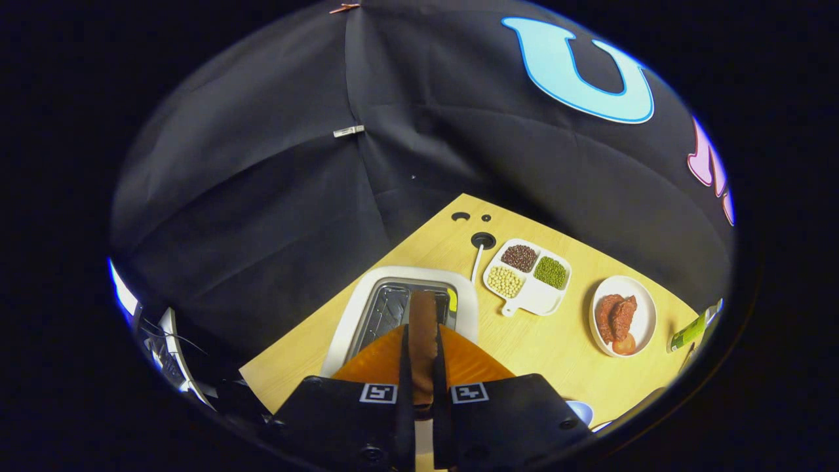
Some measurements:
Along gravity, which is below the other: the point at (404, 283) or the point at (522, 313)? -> The point at (522, 313)
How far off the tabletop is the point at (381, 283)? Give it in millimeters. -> Approx. 166 mm
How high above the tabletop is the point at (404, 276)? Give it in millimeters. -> Approx. 168 mm
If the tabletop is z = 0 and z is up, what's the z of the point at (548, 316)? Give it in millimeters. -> Approx. 0 mm
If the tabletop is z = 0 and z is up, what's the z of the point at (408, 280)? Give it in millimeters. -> Approx. 166 mm
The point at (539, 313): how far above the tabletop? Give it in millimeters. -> Approx. 16 mm
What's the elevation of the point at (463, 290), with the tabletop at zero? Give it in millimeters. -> Approx. 167 mm
